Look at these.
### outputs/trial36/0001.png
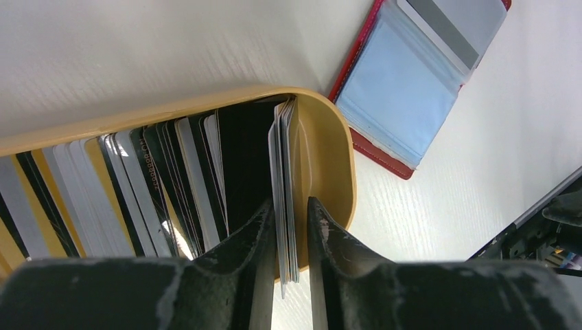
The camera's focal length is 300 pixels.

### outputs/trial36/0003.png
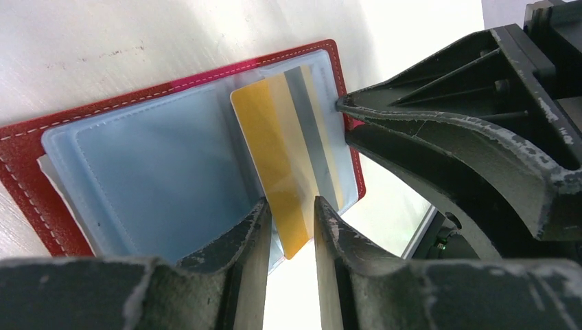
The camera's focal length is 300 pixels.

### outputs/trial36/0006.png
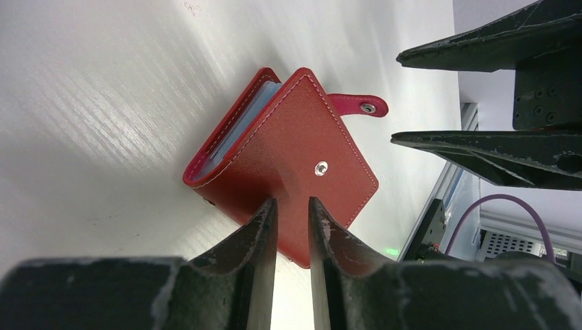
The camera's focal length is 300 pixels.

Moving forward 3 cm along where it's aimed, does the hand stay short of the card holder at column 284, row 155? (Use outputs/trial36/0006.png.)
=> No.
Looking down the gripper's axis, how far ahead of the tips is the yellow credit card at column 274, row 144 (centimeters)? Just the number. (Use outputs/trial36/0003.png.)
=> 1.5
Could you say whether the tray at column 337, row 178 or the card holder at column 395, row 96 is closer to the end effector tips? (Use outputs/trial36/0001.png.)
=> tray
